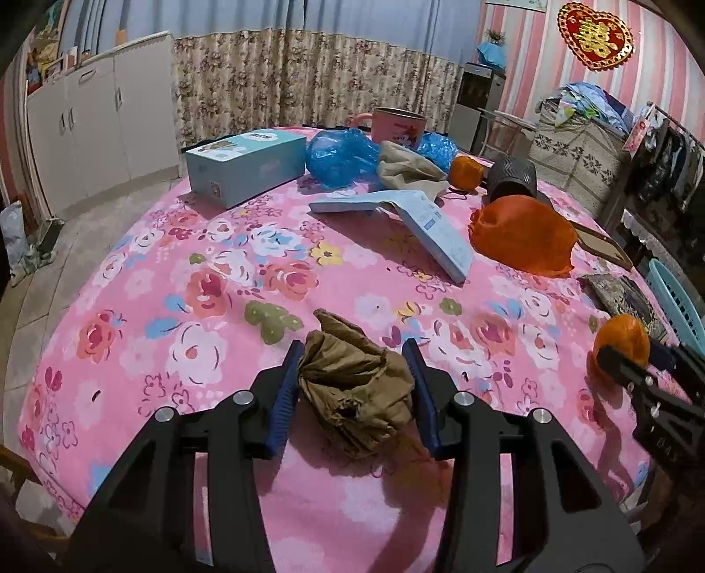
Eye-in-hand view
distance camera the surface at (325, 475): 3.4 inches.
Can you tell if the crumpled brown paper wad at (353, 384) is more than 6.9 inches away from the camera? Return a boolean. False
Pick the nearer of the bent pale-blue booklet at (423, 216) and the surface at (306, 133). The bent pale-blue booklet at (423, 216).
